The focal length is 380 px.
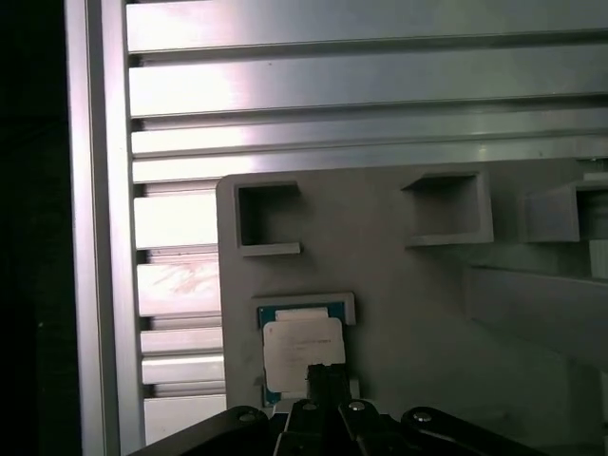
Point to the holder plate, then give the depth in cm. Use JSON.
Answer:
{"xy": [408, 286], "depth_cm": 21.8}

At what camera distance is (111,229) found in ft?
0.736

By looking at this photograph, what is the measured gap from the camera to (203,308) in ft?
0.734

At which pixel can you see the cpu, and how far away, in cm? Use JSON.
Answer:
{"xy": [301, 344], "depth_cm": 20.1}

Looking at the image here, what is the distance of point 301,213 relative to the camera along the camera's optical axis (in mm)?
220

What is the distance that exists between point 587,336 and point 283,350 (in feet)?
0.437

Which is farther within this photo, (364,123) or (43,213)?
(43,213)

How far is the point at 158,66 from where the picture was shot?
0.227 m

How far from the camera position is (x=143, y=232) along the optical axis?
225mm

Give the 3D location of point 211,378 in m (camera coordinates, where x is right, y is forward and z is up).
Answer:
(-0.054, 0.222, -0.086)

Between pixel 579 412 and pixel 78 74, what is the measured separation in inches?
14.16

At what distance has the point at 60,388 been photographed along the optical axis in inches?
41.42

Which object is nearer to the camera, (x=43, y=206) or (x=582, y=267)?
(x=582, y=267)

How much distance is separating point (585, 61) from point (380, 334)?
210 mm

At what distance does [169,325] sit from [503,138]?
23.2 cm

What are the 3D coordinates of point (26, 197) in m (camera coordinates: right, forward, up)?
(-0.786, 1.057, 0.102)

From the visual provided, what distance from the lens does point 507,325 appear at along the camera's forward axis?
0.586ft

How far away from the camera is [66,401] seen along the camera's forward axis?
105.2cm
